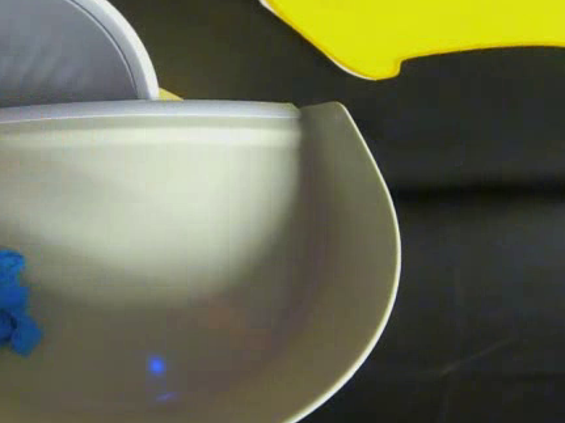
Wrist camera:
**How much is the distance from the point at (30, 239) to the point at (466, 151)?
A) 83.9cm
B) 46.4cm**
B

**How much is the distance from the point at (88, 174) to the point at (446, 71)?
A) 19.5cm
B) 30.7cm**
B

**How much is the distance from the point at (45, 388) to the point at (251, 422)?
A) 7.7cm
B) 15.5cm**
A

